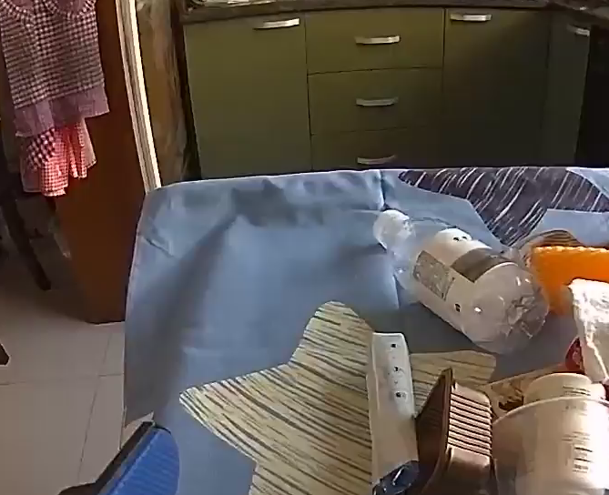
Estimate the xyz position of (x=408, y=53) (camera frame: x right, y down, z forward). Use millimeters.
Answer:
(336, -668, 1813)

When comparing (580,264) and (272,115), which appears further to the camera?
(272,115)

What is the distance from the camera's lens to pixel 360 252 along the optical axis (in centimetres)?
49.8

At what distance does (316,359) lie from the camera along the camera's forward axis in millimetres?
387

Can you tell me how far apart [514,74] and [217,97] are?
1054 millimetres

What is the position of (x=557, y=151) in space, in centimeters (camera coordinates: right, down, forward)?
(90.1, -35.8, 185.5)

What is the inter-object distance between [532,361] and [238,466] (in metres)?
0.21

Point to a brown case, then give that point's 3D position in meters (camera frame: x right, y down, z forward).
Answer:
[450, 451], at (0.063, 0.092, 0.233)

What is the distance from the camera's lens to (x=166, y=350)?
1.378 feet

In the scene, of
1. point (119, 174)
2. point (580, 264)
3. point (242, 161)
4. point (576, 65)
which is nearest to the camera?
point (580, 264)

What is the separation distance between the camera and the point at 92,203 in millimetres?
1425

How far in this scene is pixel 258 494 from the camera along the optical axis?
29.6cm

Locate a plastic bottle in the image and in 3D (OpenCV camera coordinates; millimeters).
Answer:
(467, 283), at (109, 24, 363)

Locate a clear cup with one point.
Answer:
(563, 479)

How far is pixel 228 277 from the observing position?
0.49 metres

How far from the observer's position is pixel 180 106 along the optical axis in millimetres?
1818

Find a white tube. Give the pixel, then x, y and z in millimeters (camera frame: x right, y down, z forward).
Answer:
(391, 406), at (48, 89, 304)

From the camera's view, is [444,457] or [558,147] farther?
[558,147]

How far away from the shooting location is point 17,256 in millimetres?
2041

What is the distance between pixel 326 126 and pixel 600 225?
1.50 m

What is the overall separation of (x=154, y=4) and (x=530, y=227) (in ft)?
4.45
